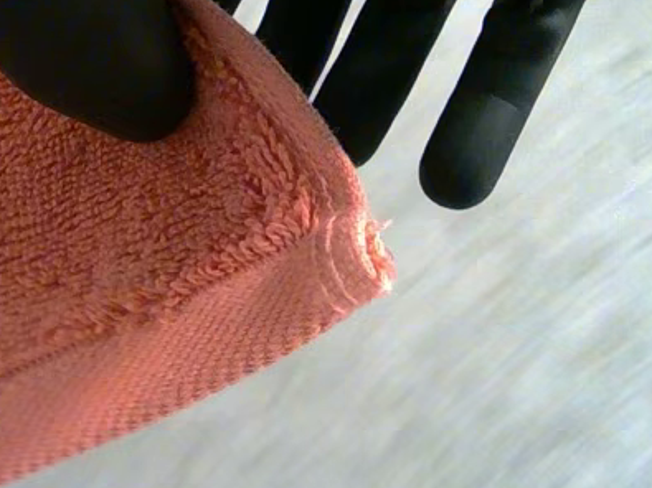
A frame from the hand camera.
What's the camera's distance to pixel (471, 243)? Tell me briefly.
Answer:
The camera is separated from pixel (471, 243) by 60.3 cm.
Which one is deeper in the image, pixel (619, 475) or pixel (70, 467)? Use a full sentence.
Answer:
Checking pixel (70, 467) against pixel (619, 475), the farther from the camera turns out to be pixel (619, 475).
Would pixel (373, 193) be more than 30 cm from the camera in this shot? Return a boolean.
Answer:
true
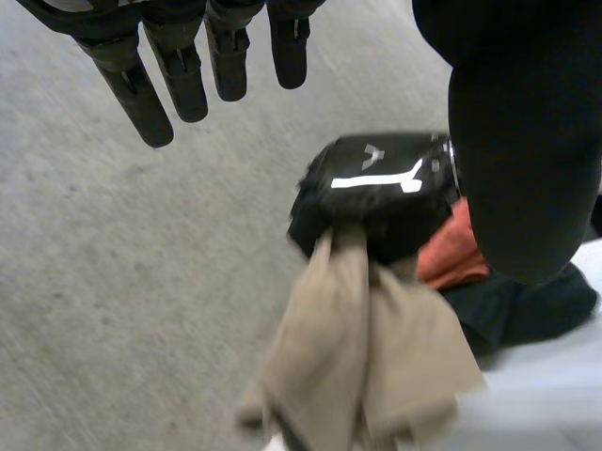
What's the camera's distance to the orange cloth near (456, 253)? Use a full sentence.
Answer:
The camera is separated from the orange cloth near (456, 253) by 53.3 cm.
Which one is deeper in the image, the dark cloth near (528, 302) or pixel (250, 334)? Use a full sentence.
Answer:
Checking pixel (250, 334) against the dark cloth near (528, 302), the farther from the camera turns out to be pixel (250, 334).
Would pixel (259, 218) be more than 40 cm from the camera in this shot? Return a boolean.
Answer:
true
